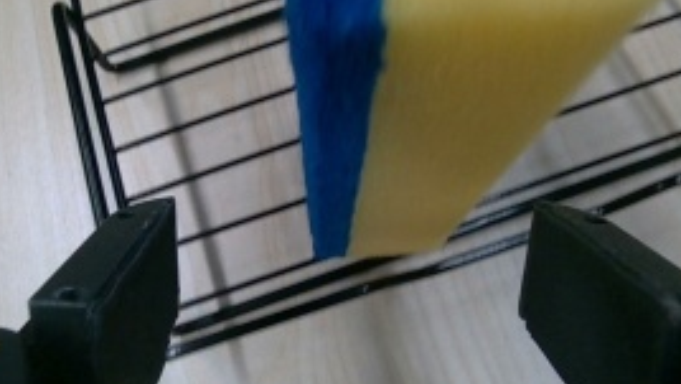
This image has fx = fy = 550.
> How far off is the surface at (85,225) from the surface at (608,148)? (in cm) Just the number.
18.9
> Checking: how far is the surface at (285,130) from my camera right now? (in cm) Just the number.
20.5
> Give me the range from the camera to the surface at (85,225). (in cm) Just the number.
19.4
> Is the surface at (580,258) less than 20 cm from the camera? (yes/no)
Yes.
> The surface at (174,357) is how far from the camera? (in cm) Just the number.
17.8
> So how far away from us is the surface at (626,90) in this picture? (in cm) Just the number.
20.7
